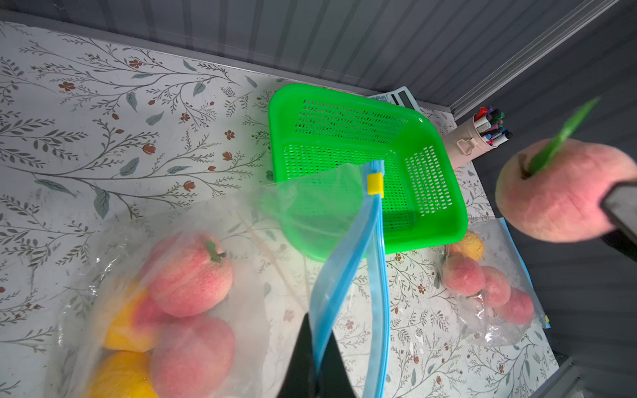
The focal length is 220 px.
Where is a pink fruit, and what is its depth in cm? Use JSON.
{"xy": [463, 275], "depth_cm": 43.8}
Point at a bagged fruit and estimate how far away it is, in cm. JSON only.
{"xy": [483, 272], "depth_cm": 45.6}
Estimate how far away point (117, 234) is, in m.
0.28
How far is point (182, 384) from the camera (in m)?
0.18
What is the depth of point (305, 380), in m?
0.06
